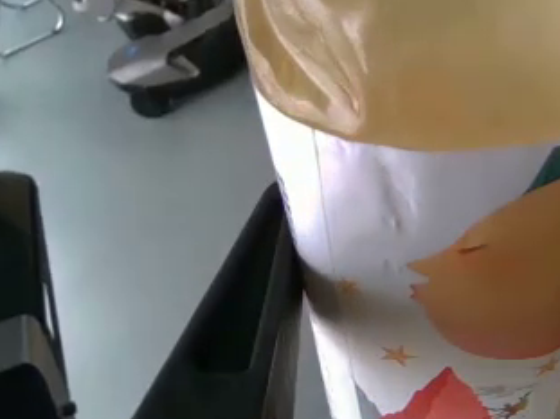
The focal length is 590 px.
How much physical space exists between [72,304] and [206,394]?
183.1 cm

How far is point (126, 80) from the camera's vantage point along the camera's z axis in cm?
213.1

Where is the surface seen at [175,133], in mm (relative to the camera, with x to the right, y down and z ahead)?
(-352, -266, 2173)

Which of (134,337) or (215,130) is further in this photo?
(215,130)

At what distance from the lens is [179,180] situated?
6.533 feet

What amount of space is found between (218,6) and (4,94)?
4.004 ft

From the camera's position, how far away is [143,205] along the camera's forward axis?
6.500 ft

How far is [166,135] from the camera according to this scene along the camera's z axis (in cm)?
218.4

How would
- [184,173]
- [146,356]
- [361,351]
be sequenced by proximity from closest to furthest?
[361,351]
[146,356]
[184,173]

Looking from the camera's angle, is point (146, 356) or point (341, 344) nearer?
point (341, 344)

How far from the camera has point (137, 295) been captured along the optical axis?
5.682 ft

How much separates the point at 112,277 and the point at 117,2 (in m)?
0.935

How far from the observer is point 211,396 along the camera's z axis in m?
0.088

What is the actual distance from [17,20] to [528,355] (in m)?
3.700

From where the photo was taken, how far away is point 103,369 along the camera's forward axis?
1606 mm

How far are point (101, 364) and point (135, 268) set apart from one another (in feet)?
0.969

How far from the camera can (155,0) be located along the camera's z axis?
2186mm

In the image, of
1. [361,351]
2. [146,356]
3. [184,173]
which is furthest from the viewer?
[184,173]

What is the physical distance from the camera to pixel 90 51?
9.329 feet

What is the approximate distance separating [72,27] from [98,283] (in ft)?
5.645

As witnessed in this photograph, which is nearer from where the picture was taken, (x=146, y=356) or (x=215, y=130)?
(x=146, y=356)

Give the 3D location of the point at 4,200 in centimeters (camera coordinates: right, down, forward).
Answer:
(-24.7, -0.8, 59.4)

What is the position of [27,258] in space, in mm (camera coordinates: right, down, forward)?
(-206, 41, 538)
